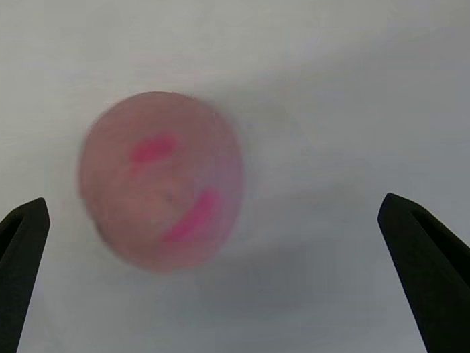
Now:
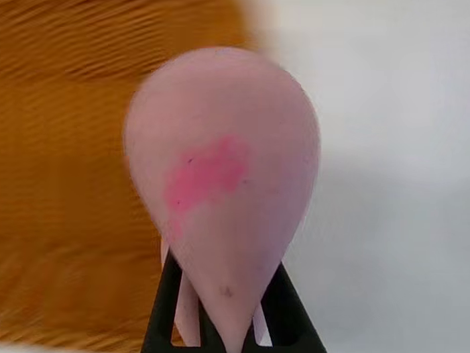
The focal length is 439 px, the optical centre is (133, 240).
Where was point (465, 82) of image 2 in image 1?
[257, 33]
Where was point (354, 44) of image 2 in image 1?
[93, 27]
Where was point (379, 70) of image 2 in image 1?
[140, 50]
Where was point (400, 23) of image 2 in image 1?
out of view
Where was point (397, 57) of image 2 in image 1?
[158, 25]
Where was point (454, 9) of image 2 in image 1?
out of view
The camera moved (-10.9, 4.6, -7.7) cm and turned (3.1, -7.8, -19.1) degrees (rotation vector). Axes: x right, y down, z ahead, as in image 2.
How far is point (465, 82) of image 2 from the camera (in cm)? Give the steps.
In image 1: (257, 33)
Lens distortion: too large to triangulate
Depth: about 28.0 cm
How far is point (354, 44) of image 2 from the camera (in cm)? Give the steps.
In image 1: (93, 27)
Lens distortion: too large to triangulate
Depth: about 28.2 cm
